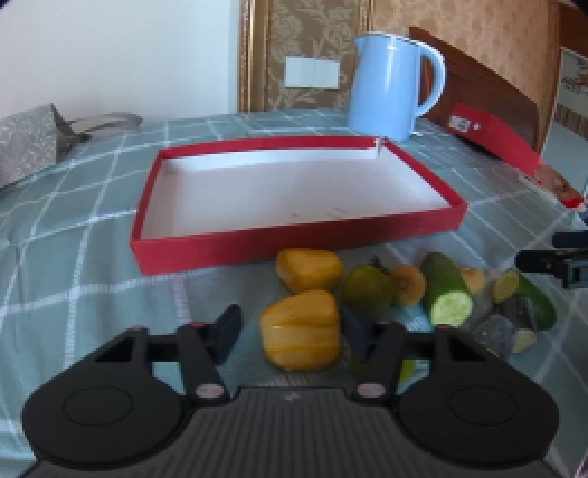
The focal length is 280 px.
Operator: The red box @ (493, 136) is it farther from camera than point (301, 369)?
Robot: Yes
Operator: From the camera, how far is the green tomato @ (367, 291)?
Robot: Approximately 6.3 inches
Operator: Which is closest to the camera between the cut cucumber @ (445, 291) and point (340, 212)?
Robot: The cut cucumber @ (445, 291)
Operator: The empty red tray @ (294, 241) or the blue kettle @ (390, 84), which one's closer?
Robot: The empty red tray
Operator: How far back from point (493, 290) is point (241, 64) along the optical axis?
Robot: Approximately 14.9 inches
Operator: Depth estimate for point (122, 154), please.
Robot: Approximately 14.8 inches
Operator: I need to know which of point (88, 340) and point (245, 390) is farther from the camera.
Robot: Point (88, 340)
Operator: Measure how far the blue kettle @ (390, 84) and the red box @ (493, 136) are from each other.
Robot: Approximately 13.3 inches
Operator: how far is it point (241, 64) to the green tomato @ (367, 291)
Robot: Approximately 25.7 inches
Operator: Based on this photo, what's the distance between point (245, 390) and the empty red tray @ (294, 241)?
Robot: Approximately 5.8 inches
